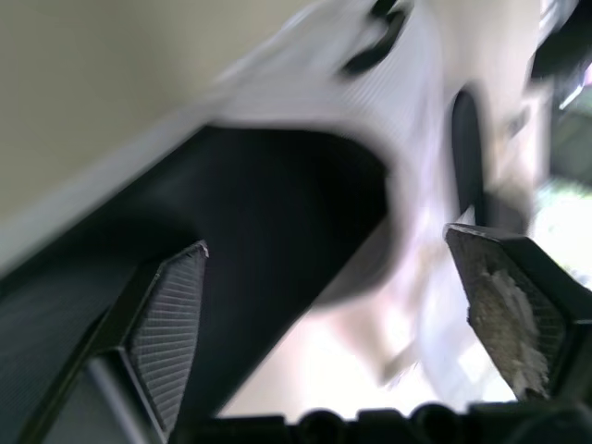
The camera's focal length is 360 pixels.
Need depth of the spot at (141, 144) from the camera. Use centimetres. 10.5 centimetres.
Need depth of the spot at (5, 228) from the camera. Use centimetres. 8.8 centimetres.
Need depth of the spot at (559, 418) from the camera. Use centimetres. 4.9 centimetres.
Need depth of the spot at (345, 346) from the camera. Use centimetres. 24.6 centimetres.
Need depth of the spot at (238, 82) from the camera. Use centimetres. 12.2 centimetres.
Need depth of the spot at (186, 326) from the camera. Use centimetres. 8.6 centimetres.
